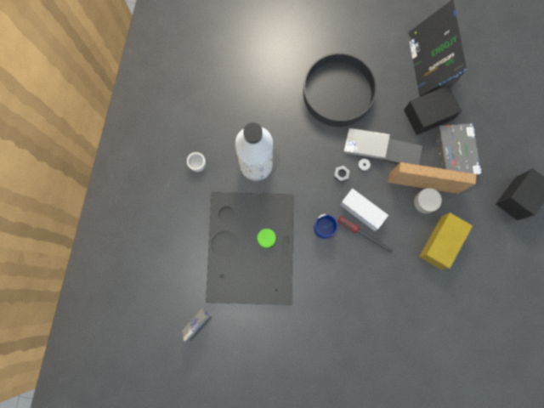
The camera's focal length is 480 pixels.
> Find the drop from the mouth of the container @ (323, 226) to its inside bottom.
1.4 inches.
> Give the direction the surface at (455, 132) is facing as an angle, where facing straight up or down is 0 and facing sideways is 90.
0°.
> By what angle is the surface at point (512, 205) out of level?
89°.
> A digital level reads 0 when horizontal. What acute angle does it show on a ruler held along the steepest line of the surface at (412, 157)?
0°.
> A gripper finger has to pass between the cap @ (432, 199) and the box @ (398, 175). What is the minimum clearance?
0.2 inches.
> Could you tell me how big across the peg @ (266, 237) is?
1.3 inches.
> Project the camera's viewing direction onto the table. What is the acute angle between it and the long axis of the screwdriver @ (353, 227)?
59°.
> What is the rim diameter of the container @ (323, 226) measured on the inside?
1.4 inches.
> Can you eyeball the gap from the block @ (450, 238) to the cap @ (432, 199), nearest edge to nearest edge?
0.7 inches.
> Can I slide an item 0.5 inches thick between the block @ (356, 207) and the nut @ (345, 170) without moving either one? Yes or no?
Yes.
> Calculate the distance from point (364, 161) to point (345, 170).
1.6 inches.
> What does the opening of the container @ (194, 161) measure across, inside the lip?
1.1 inches.
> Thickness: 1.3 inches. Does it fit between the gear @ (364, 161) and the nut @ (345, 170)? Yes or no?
No.
